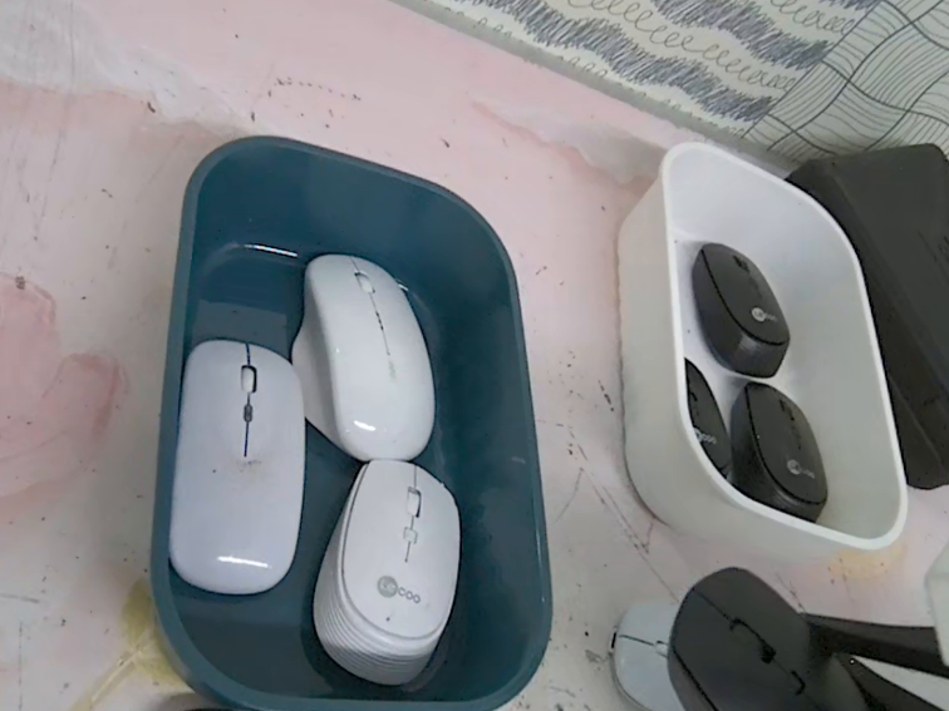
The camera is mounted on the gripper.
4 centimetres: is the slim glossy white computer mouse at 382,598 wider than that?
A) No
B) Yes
B
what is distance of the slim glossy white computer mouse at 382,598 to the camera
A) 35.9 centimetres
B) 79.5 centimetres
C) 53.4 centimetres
A
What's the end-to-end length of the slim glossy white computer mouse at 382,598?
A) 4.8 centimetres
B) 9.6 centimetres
B
